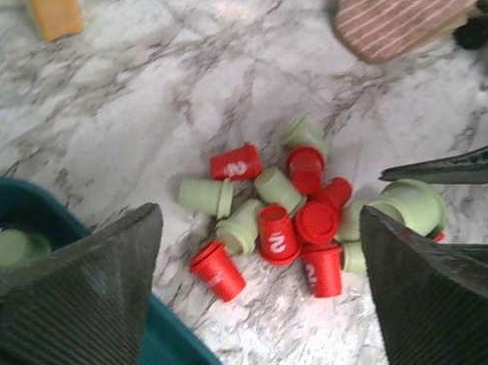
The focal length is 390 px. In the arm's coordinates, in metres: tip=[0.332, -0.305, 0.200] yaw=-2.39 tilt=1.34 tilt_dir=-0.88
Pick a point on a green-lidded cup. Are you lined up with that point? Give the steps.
Green-lidded cup: pixel (236, 232)
Where the gripper would land if it went straight down: (197, 289)
Error right in the picture: about 0.025 m
Error up in the picture: about 0.041 m
Picture right, in the arm's axes = (cos(yaw), sin(yaw)) = (cos(-2.39), sin(-2.39)) = (-0.731, -0.683)
Picture up, in the arm's axes = (-sin(yaw), cos(yaw)) = (0.683, -0.731)
Move = error right * picture right + error up * picture up = 0.025 * (-0.731, -0.683) + 0.041 * (0.683, -0.731) = (0.010, -0.047) m
Target = tip + move = (0.332, -0.305) + (0.010, -0.047) = (0.342, -0.352) m
Length of the move = sqrt(0.010^2 + (-0.047)^2) = 0.048 m
Lined up (within 0.02 m)? 0.048 >= 0.02, so no
